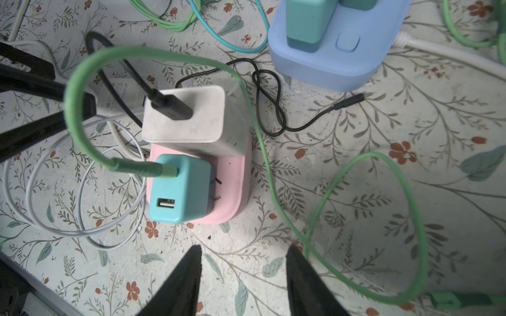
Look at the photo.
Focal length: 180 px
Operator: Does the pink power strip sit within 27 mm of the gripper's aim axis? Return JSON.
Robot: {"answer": true}
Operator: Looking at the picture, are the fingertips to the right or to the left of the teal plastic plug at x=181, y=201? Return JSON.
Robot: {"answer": "right"}
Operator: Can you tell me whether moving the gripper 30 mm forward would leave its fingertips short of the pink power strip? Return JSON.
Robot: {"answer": true}
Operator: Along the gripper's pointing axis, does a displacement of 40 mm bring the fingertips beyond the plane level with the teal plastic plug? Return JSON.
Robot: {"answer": true}
